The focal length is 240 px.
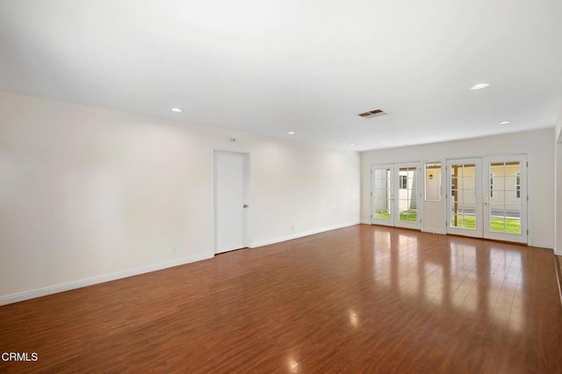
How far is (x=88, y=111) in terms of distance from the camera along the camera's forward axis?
11.5 feet

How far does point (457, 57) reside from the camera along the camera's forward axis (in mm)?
2156

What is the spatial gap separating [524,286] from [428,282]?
1.27 metres

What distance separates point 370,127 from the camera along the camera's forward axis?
4.88 meters

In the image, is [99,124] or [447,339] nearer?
[447,339]

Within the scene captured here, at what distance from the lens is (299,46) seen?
2.00 m

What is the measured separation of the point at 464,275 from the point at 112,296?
5.20m

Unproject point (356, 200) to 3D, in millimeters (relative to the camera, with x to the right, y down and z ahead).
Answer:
(2720, 493, 8562)

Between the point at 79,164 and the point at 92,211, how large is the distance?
0.70 meters

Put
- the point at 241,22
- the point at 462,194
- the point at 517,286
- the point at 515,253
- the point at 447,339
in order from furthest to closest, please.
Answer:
the point at 462,194
the point at 515,253
the point at 517,286
the point at 447,339
the point at 241,22

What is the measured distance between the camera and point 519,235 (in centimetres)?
557

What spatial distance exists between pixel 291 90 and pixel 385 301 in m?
2.88

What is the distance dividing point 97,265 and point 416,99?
523cm

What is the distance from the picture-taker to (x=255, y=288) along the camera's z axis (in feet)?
11.1

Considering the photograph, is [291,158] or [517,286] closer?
[517,286]

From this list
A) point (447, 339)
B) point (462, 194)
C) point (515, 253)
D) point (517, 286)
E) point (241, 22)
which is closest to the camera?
point (241, 22)

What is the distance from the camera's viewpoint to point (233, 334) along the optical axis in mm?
2326

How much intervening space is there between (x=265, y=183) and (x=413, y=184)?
477cm

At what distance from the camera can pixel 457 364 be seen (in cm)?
192

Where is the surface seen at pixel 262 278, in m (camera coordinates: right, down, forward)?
(-0.28, 1.45, 3.73)

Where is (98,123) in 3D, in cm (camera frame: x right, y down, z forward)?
(-276, -96, 358)

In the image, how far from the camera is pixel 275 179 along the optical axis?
19.6 feet

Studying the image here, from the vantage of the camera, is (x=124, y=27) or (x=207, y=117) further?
(x=207, y=117)
